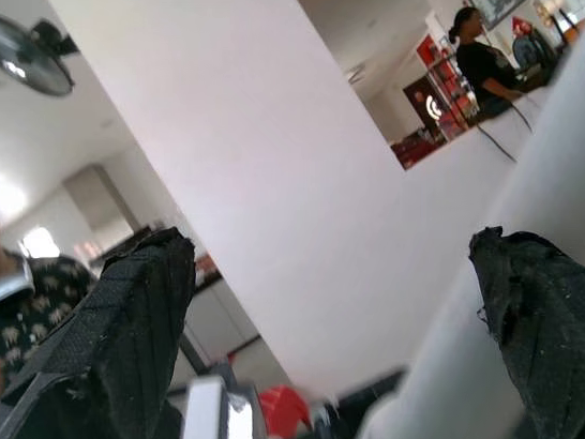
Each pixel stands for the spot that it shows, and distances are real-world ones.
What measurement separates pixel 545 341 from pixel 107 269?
0.261ft

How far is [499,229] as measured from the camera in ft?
0.333

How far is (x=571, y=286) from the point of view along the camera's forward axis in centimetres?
7.3

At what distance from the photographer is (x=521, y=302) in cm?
8.1

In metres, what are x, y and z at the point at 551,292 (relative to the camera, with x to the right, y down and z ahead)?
(0.044, 0.012, 0.073)

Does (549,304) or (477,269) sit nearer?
(549,304)

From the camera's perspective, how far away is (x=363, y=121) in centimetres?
112.0

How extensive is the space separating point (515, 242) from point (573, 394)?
0.034 meters

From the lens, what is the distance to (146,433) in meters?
0.075

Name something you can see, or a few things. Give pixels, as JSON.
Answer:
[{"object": "leg", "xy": [554, 194]}]

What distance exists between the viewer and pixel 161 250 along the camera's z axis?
0.092 metres

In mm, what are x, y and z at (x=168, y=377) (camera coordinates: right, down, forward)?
(-25, 32, 90)

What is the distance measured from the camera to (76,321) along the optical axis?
0.222 feet

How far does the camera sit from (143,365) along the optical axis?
7.4 cm
